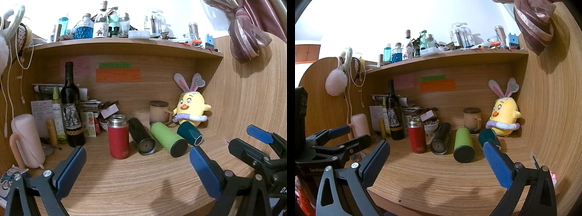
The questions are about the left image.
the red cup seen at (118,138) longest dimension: 13.4 cm
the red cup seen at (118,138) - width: 5.9 cm
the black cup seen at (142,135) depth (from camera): 38.6 cm
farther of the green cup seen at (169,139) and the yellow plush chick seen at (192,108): the yellow plush chick
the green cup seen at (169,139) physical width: 6.0 cm
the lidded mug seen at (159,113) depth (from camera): 55.0 cm
